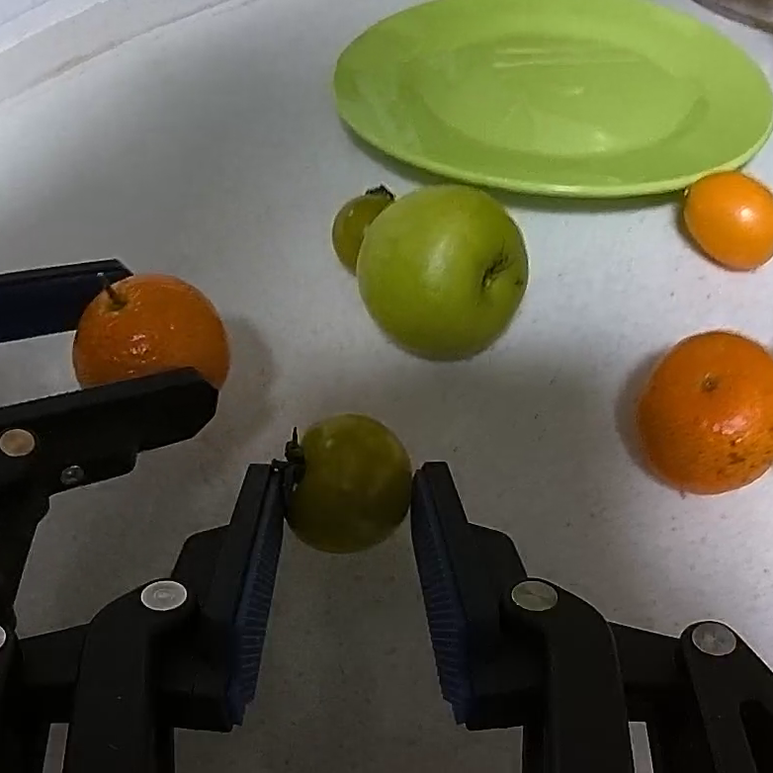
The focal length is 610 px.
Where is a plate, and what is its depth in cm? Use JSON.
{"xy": [556, 97], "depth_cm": 27.1}
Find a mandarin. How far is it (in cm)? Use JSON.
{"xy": [152, 334], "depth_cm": 13.7}
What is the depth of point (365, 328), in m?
0.20
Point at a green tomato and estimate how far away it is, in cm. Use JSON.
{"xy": [350, 482], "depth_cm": 11.4}
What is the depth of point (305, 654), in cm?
13.5
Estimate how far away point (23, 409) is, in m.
0.10
